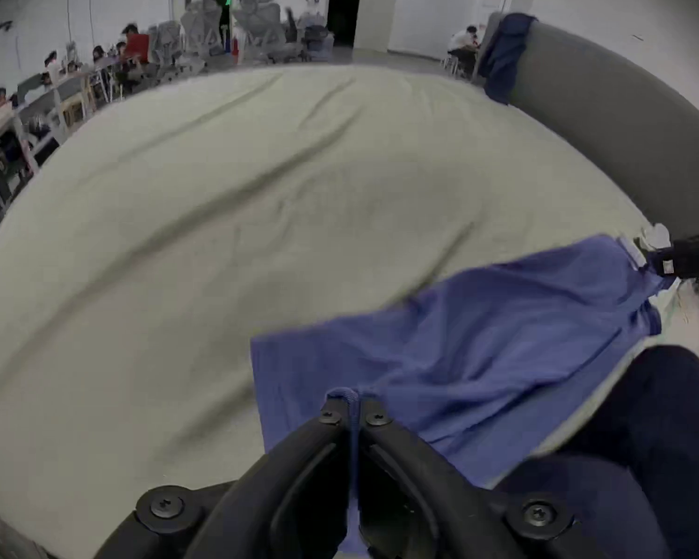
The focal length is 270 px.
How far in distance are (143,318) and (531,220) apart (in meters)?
0.531

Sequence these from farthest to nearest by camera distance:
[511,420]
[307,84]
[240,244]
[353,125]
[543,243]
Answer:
[307,84] > [353,125] > [543,243] > [240,244] > [511,420]

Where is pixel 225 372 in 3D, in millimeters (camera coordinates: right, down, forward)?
(-99, 73, 189)

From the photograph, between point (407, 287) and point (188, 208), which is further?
point (188, 208)

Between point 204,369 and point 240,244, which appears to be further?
point 240,244

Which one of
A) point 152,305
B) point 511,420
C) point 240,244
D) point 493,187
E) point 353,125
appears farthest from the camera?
point 353,125

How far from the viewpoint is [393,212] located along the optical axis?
1.058 ft

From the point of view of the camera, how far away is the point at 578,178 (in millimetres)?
547

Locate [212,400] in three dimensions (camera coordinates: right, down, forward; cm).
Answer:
(-10.6, 9.2, 17.3)

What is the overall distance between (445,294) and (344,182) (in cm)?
20.9

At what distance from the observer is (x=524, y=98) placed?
0.899m

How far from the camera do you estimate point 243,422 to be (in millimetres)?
168

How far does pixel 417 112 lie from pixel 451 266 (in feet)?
1.750

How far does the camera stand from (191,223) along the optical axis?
28.0 cm

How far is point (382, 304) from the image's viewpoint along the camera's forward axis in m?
0.239

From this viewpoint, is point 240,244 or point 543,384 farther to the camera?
point 240,244

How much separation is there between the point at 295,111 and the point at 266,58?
264.7 centimetres

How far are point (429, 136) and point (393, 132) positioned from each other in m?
0.078

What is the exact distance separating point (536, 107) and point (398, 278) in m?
1.291

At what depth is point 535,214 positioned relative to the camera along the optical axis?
0.373 metres

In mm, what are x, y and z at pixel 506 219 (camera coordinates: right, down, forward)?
(233, -91, 347)

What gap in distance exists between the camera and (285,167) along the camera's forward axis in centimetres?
36.3

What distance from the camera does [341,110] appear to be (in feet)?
1.767
